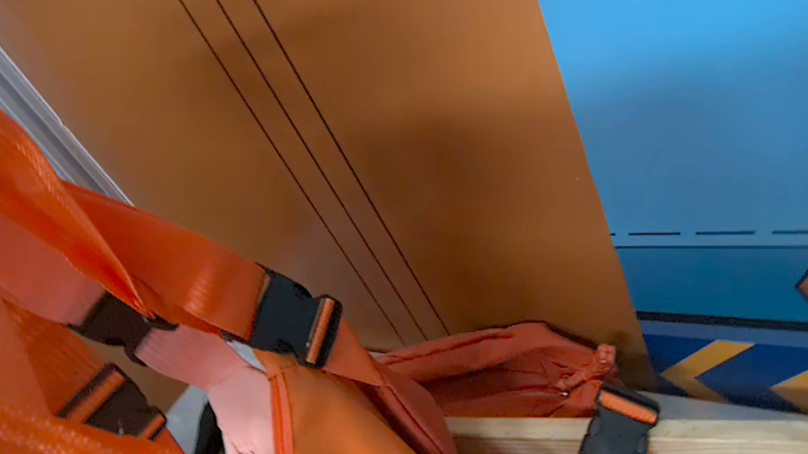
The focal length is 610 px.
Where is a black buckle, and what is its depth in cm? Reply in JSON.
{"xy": [616, 443], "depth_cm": 40.6}
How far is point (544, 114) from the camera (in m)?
0.387
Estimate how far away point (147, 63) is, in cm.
53.1
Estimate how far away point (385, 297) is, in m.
0.624
